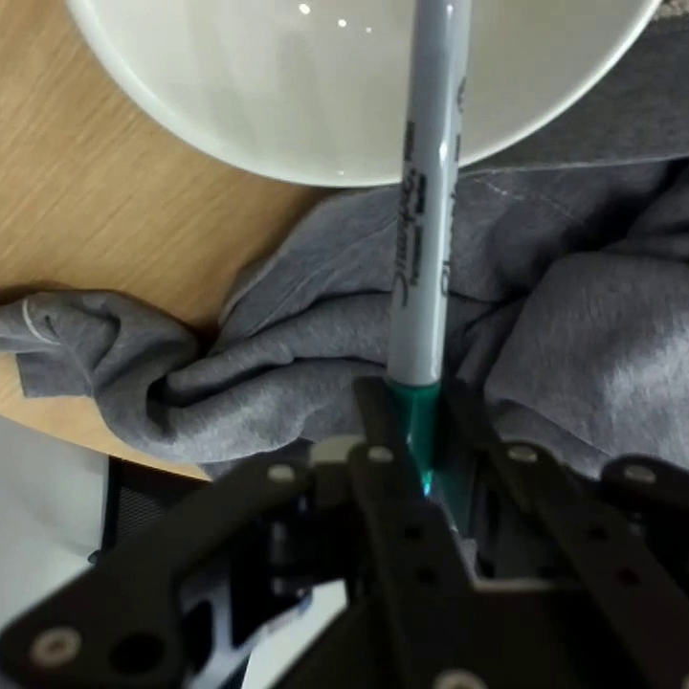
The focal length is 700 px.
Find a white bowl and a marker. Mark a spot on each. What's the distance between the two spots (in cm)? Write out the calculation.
White bowl: at (268, 77), depth ≈ 18.9 cm
Marker: at (409, 319), depth ≈ 15.3 cm
Difference in the image plane ≈ 7.3 cm
Depth difference = 18.9 − 15.3 = 3.6 cm
Distance = √(difference in the image plane² + depth difference²) = √(7.3² + 3.6²) = 8.1 cm
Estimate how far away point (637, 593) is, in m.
0.09
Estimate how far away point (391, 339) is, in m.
0.16
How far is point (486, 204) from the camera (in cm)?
27.4
